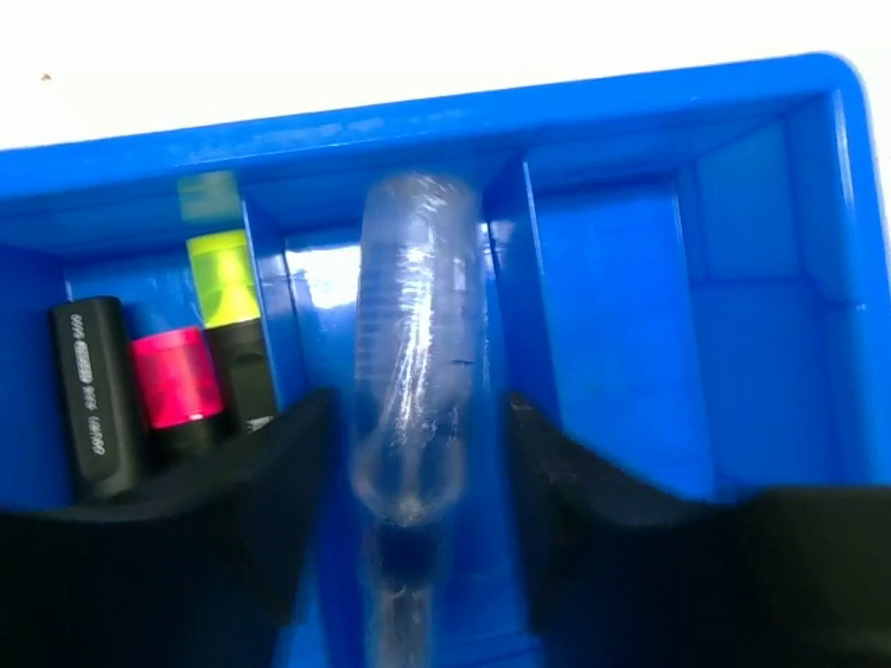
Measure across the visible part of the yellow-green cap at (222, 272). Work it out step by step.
Real size ~ 3.1 cm
Edges: (215, 235), (232, 322)
Size in pixels = sqrt((232 - 215)**2 + (322 - 235)**2) = 89 px
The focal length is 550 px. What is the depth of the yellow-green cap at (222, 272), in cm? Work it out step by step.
Depth = focal length * real size / size in pixels = 550 * 3.1 / 89 = 19.2 cm
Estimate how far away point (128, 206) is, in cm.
15.0
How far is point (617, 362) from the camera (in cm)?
22.5
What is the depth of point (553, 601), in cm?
7.8
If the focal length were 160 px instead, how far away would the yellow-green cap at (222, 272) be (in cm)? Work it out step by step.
Depth = focal length * real size / size in pixels = 160 * 3.1 / 89 = 5.6 cm
